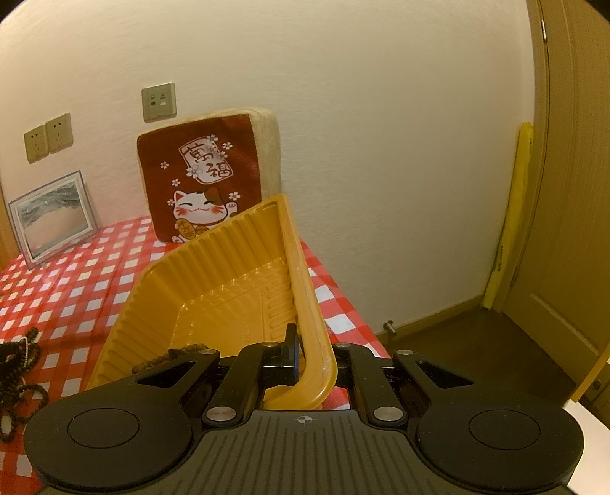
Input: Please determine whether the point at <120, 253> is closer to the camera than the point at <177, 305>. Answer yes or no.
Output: no
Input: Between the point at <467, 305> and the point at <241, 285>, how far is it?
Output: around 1453 mm
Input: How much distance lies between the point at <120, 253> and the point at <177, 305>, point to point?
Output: around 288 mm
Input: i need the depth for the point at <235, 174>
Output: around 435 mm
